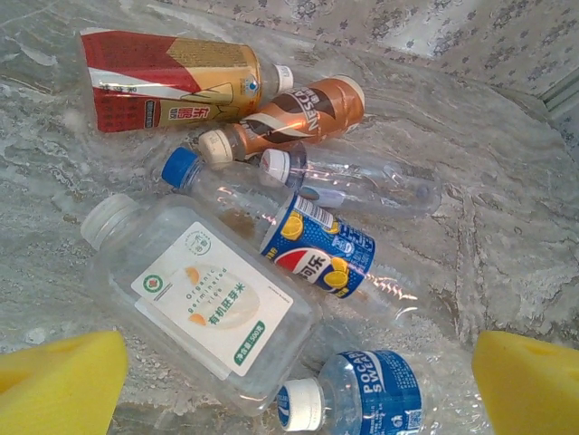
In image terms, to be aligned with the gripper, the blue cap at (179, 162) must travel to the right.
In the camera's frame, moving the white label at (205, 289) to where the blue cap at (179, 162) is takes 1 in left, 3 in up and 2 in forward.
